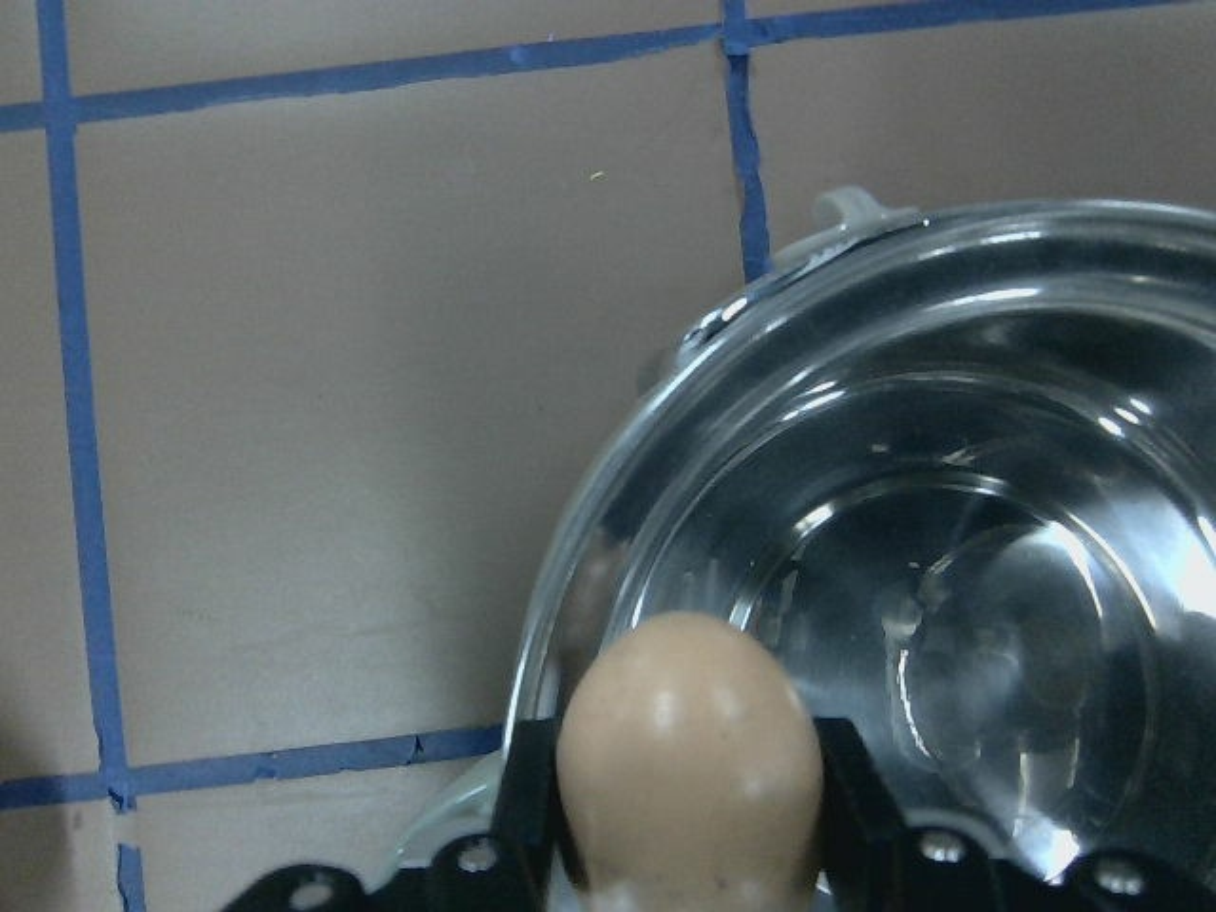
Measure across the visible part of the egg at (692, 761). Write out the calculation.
Physical size ≈ 4.2 cm
Edges: (557, 761), (821, 761)
Apparent size = 821 - 557 = 264 px
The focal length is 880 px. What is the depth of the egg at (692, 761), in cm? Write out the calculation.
Distance from the camera = focal length · physical size / apparent size = 880 · 4.2 / 264 = 14.0 cm
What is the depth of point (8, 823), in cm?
30.3
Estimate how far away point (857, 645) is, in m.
0.267
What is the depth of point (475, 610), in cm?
30.5
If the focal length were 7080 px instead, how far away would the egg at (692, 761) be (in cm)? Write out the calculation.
Distance from the camera = focal length · physical size / apparent size = 7080 · 4.2 / 264 = 112.6 cm
